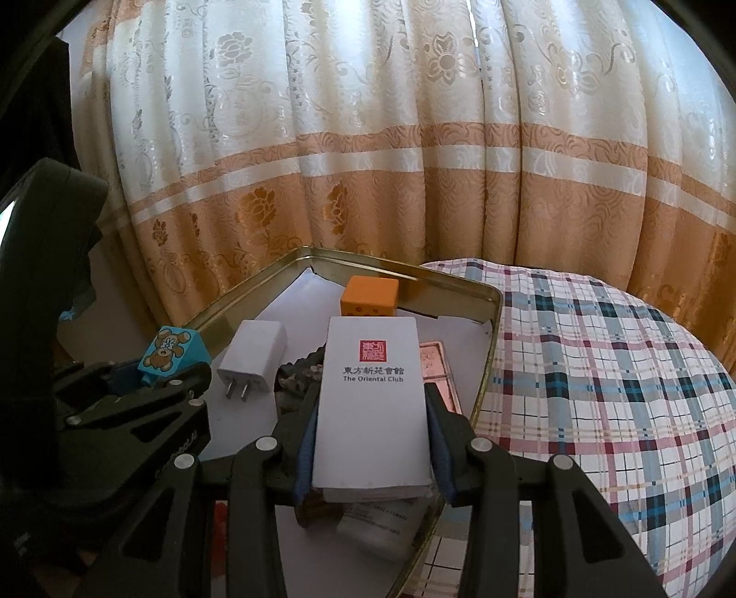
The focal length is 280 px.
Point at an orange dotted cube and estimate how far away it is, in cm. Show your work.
Pixel: (369, 296)
Endpoints: (342, 295), (397, 296)
Apparent span = sqrt((397 - 342)^2 + (296 - 295)^2) = 55 px
Physical span: about 4.1 cm
Depth = focal length * physical span / apparent span = 280 * 4.1 / 55 = 20.9 cm
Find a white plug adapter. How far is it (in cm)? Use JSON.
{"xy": [251, 360], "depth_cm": 18.2}
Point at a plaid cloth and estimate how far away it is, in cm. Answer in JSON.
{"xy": [596, 378], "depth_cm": 17.3}
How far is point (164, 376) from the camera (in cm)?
12.3
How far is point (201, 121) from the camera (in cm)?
40.4
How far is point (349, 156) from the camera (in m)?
0.41
